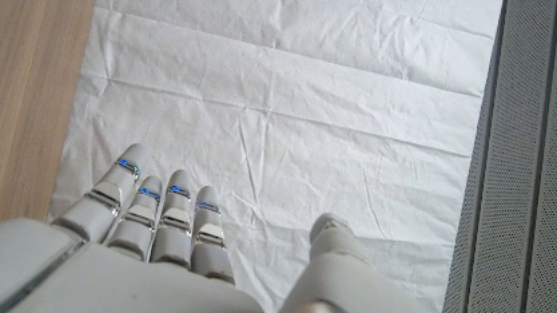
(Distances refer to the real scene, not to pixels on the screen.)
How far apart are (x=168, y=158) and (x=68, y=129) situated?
0.563ft

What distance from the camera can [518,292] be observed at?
4.189 feet

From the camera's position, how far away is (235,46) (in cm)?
57.4

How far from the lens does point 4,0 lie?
23.9 centimetres

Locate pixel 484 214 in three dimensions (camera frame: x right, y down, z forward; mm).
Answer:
(861, 246, 1476)

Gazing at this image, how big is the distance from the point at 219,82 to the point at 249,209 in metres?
0.226

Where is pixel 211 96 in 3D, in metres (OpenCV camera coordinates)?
(-0.128, -0.101, 0.548)

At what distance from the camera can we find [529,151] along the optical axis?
140.5cm

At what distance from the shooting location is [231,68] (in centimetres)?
56.7

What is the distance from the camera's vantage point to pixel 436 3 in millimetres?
746

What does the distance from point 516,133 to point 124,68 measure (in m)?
1.561

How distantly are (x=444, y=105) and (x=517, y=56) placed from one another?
107.0 cm

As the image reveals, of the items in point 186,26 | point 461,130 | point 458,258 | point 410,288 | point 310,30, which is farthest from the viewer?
point 458,258

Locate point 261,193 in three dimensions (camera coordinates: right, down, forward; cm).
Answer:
(-3.7, 6.5, 55.9)

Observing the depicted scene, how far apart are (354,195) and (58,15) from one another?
574mm

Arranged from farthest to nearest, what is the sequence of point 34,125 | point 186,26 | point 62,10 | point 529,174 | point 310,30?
1. point 529,174
2. point 310,30
3. point 186,26
4. point 62,10
5. point 34,125

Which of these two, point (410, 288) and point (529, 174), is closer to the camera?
point (410, 288)

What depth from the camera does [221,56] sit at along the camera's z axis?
56.1 cm

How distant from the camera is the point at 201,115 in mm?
536

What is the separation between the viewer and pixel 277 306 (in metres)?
0.556

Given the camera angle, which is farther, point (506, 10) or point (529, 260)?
point (506, 10)

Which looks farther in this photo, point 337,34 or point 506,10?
point 506,10

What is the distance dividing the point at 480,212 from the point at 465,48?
0.968m
